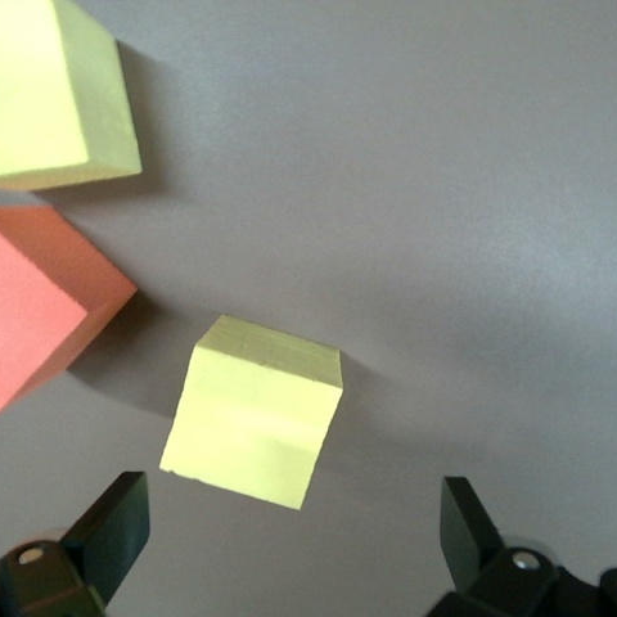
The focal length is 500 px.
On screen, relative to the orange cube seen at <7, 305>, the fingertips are lower.
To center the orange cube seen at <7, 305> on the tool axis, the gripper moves 11.7 centimetres left and 6.3 centimetres up.
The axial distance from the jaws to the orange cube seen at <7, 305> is 3.9 centimetres.
